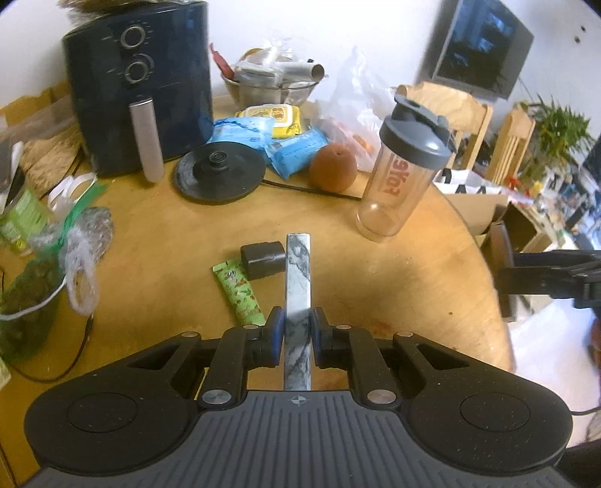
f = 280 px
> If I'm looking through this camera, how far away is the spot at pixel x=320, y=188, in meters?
The depth is 0.448 m.
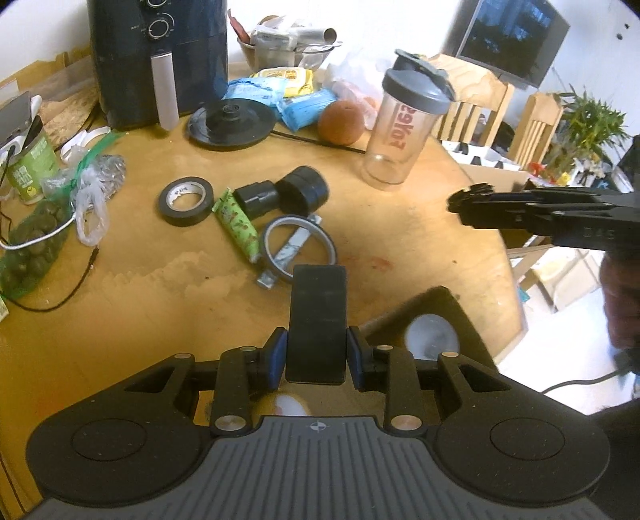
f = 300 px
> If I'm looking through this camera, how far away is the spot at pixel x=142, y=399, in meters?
The depth is 0.061 m.
